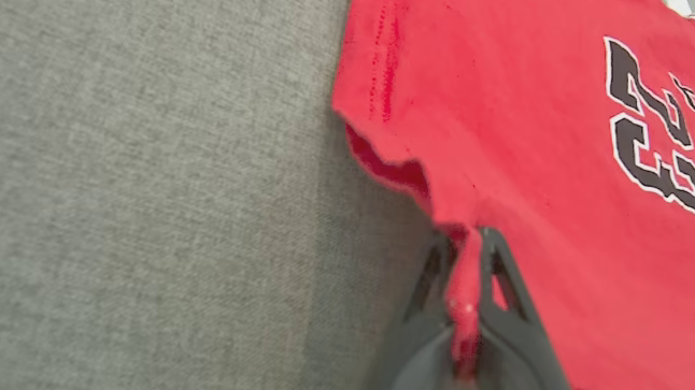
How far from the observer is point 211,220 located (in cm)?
13.4

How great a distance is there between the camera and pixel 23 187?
0.392ft

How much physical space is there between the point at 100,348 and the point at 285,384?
40mm

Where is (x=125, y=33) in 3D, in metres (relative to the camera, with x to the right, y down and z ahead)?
(-0.054, -0.040, 0.142)

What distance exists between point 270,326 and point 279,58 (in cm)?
7.8

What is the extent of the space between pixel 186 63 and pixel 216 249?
0.05 meters

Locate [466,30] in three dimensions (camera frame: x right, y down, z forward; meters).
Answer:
(0.047, -0.066, 0.206)

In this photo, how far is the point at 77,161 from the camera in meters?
0.13

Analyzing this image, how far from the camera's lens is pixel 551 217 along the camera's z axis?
19.5 cm

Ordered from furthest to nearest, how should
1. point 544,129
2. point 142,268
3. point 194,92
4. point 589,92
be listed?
point 589,92 > point 544,129 > point 194,92 > point 142,268

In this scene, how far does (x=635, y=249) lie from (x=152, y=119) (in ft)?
0.64

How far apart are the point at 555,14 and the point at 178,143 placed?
0.681 feet

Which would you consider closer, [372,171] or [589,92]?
[372,171]

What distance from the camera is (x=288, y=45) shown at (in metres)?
0.17

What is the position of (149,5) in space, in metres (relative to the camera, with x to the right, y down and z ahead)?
(-0.050, -0.049, 0.149)

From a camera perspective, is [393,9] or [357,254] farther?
[393,9]

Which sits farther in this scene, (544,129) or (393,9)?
(544,129)

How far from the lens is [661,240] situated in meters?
0.23

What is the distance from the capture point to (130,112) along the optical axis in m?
0.14

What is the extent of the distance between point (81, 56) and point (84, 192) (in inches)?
1.34

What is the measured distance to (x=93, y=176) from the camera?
0.13 metres

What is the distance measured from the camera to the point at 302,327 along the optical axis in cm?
13.5

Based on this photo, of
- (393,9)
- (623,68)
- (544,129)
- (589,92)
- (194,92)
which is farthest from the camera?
(623,68)
